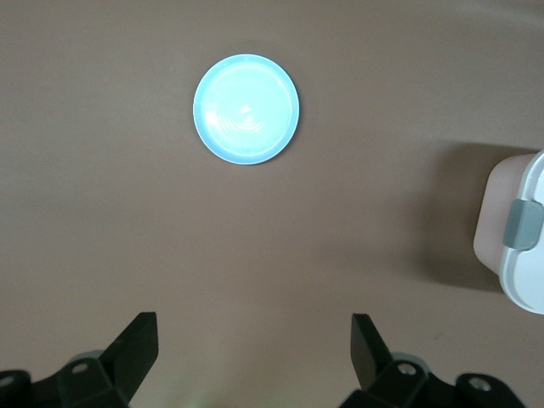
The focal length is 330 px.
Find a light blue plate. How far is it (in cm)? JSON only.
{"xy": [246, 99], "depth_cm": 57.7}
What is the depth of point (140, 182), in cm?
62.2
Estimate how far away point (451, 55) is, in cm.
54.2
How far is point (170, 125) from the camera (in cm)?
60.0
